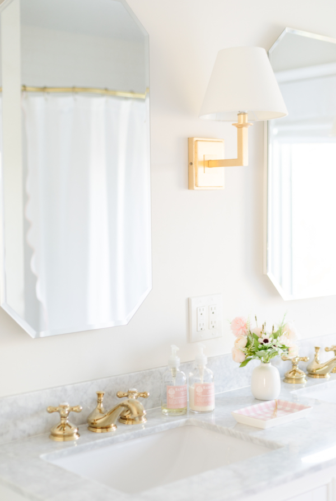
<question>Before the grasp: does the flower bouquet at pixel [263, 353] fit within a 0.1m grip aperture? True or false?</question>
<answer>False</answer>
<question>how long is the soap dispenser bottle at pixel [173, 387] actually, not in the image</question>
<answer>0.16m</answer>
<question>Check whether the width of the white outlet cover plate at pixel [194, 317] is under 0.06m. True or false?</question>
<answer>False</answer>
